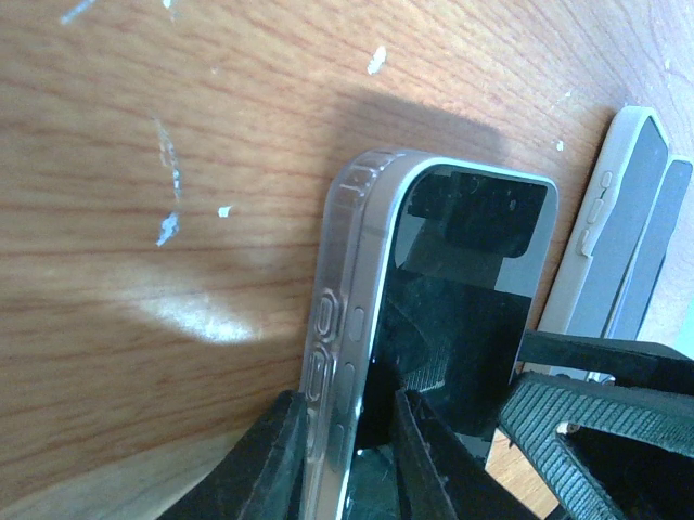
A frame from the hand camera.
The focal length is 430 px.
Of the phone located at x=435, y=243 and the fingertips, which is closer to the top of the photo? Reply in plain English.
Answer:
The phone located at x=435, y=243 is closer to the top edge than the fingertips.
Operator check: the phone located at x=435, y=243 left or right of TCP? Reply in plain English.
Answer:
I'd say right.
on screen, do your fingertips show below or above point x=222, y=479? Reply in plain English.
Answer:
In the shot, the fingertips are above point x=222, y=479.
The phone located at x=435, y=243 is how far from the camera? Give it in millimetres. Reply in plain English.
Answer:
Somewhere near 88 millimeters.
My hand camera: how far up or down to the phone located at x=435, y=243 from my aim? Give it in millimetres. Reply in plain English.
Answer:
Roughly 38 millimeters up.
